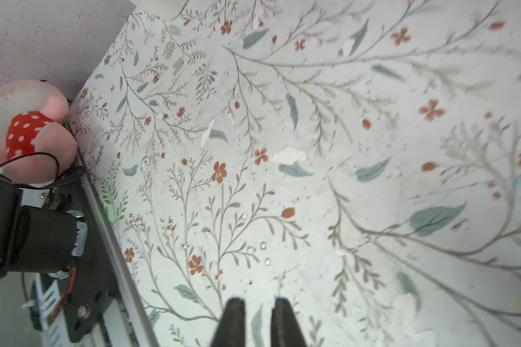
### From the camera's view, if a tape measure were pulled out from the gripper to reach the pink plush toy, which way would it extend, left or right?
left

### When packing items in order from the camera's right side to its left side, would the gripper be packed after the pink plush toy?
no

